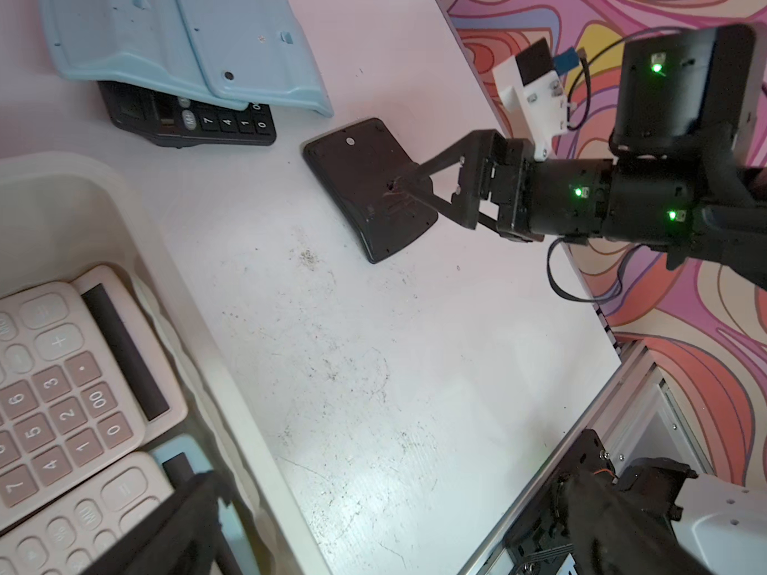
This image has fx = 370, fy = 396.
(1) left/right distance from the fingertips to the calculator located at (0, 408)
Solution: Left by 9.2 inches.
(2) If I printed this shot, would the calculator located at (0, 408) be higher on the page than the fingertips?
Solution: Yes.
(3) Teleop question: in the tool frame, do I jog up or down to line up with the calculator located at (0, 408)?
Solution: Down.
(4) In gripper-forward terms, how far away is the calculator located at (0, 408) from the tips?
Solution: Roughly 4.1 inches.
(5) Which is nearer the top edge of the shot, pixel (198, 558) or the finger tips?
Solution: The finger tips.
